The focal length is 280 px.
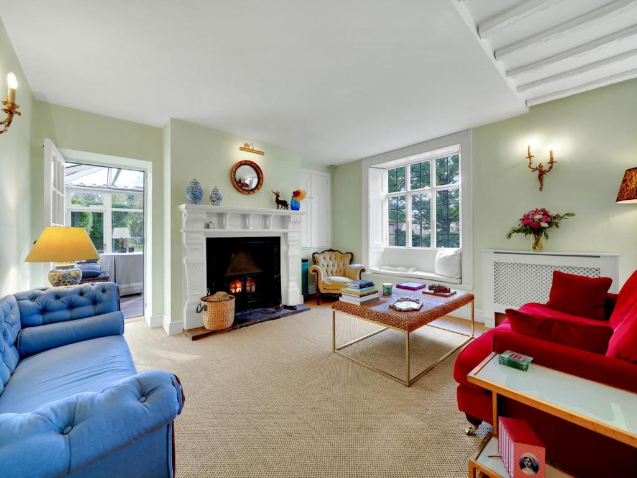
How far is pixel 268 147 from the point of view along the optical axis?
4215 millimetres

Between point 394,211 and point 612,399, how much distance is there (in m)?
4.12

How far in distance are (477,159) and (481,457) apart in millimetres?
3499

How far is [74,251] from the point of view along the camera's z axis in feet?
7.02

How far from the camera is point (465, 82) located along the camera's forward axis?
2.59m

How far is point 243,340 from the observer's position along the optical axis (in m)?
3.05

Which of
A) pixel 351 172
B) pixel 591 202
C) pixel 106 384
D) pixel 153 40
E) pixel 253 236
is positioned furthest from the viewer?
pixel 351 172

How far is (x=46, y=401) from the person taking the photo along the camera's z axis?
4.00ft

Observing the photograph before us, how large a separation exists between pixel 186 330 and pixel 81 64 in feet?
9.07

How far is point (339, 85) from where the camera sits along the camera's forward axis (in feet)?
8.64

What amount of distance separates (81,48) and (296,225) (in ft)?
9.78

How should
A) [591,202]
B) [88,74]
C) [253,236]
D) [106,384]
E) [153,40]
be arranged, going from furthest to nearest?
[253,236]
[591,202]
[88,74]
[153,40]
[106,384]

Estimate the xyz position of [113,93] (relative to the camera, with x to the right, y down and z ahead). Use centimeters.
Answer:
(-204, -144, 276)

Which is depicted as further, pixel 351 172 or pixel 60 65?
pixel 351 172

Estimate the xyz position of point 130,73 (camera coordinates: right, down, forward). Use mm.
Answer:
(-1647, -1445, 2430)

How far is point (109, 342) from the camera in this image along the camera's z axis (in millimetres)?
1890

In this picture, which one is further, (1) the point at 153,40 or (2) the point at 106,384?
(1) the point at 153,40

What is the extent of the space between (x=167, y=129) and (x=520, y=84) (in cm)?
401

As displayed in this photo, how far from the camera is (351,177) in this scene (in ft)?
17.5

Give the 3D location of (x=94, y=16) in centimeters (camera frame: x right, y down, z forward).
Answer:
(-145, -144, 180)

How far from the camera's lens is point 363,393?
203 cm

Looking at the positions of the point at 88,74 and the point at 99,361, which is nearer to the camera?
the point at 99,361

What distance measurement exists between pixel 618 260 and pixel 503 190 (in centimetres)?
129
